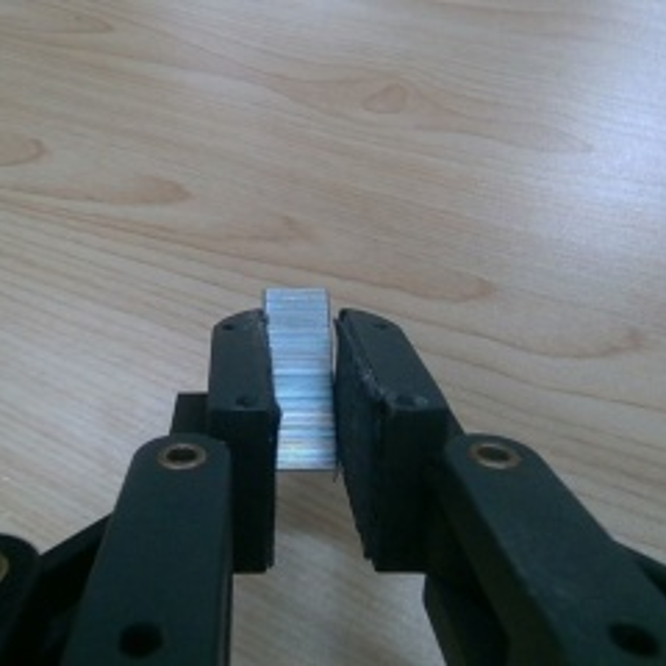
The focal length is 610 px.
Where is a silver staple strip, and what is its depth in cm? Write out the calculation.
Location: (292, 306)
Endpoints: (295, 290), (307, 468)
Size in pixels = sqrt((307 - 295)^2 + (468 - 290)^2) = 178 px
Actual size: about 3.0 cm
Distance from the camera = focal length * actual size / size in pixels = 610 * 3.0 / 178 = 10.3 cm
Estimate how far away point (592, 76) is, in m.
0.180
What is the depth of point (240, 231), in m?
0.159
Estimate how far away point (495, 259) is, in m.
0.147
